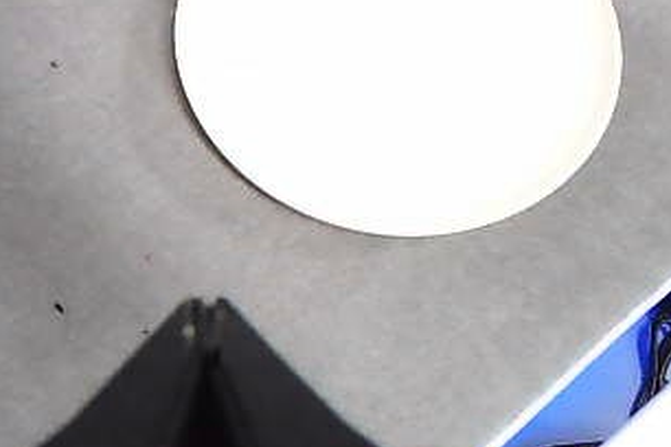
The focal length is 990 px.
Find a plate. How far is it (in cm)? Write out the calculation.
Position in the image: (400, 42)
Edge pixels: (177, 4), (616, 92)
Size in the image = sqrt((616 - 177)^2 + (92 - 4)^2) = 448 px
True size ≈ 20.7 cm
Depth = focal length * true size / size in the image = 990 * 20.7 / 448 = 45.7 cm
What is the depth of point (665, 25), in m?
0.480
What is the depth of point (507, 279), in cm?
42.5
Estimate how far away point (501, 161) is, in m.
0.443
